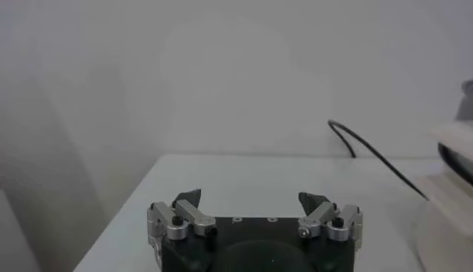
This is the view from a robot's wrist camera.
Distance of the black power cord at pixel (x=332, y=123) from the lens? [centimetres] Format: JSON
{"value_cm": 51.5}

